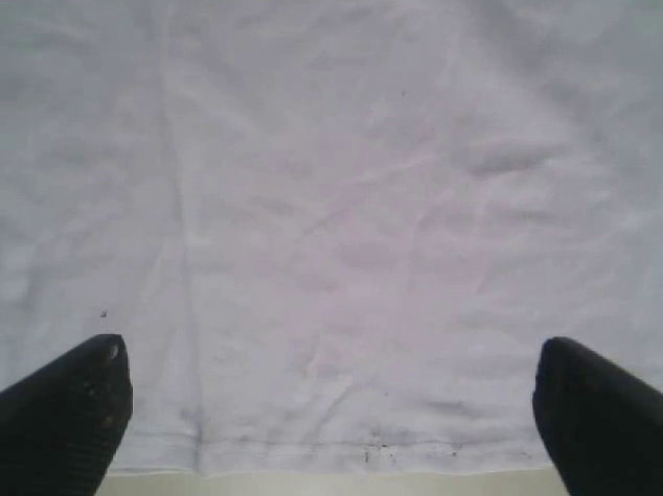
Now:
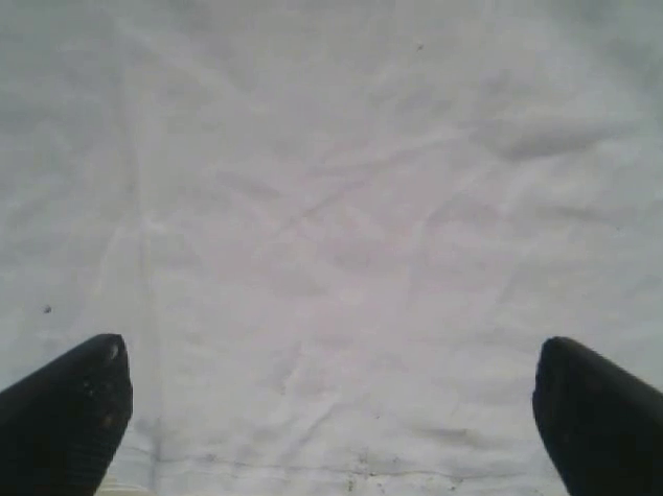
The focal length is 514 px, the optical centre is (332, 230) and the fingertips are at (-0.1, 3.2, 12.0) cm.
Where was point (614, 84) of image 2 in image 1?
[552, 116]
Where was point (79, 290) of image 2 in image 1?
[132, 296]
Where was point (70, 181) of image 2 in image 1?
[125, 204]
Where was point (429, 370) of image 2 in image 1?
[427, 351]
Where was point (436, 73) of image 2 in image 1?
[416, 111]
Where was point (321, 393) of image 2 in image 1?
[338, 375]
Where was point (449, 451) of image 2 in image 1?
[448, 421]
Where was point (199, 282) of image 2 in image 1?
[232, 285]
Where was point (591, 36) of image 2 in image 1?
[531, 79]
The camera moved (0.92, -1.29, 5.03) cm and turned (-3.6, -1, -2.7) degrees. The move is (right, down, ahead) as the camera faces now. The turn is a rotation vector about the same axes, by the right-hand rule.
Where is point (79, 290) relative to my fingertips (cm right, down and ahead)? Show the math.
In image 1: (132, 296)
Lens distortion: small
With the camera's turn undone = (132, 296) rotated by (3.6, 1, 2.7) degrees = (141, 254)
Disparity in x = 141 - 79 = 62 px
Pixels from centre = 141 - 332 = -191 px
Depth = (focal length * move right - pixels from centre * move ahead) / disparity = (514 * 0.92 - (-191) * 5.03) / 62 = (472.88 - (-960.73)) / 62 = 1433.61 / 62 = 23.1 cm
Right of the camera ~ -11.2 cm
Down from the camera ~ 2.7 cm
From the fingertips = (right, down, depth) - fingertips = (-11.2, 2.7, 23.1) - (-0.1, 3.2, 12.0) = (-11.1, -0.5, 11.1) cm
Between the fingers? no
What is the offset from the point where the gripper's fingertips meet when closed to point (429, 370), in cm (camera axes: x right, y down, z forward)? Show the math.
In image 1: (427, 351)
Lens distortion: small
With the camera's turn undone = (427, 351) rotated by (3.6, 1, 2.7) degrees = (430, 322)
Disparity in y = 322 - 370 = -48 px
Pixels from centre = 322 - 230 = 92 px
Depth = (focal length * move down - pixels from centre * move ahead) / disparity = (514 * (-1.29) - 92 * 5.03) / (-48) = (-663.06 - 462.76) / (-48) = -1125.82 / (-48) = 23.5 cm
Right of the camera = (x - centre x) * depth / focal length = (429 - 332) * 23.5 / 514 = 4.4 cm
Down from the camera = (y - centre y) * depth / focal length = (370 - 230) * 23.5 / 514 = 6.4 cm
From the fingertips = (right, down, depth) - fingertips = (4.4, 6.4, 23.5) - (-0.1, 3.2, 12.0) = (4.5, 3.2, 11.5) cm
Between the fingers? no
